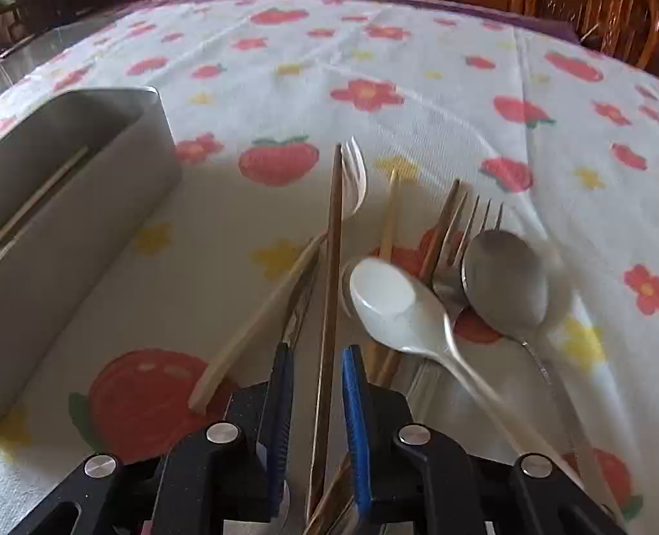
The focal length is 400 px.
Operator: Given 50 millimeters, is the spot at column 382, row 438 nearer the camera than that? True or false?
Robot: False
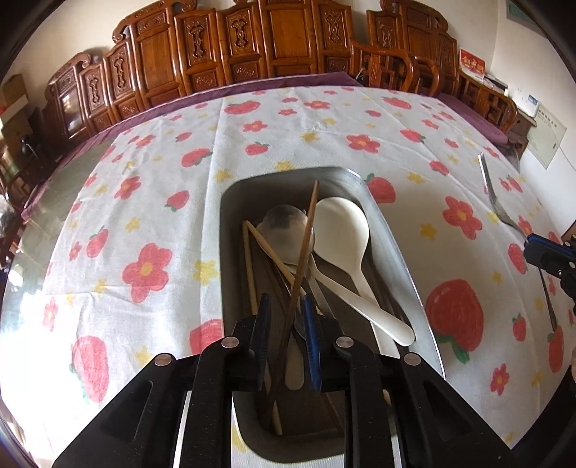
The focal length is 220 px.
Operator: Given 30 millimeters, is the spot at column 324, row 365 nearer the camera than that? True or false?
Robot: False
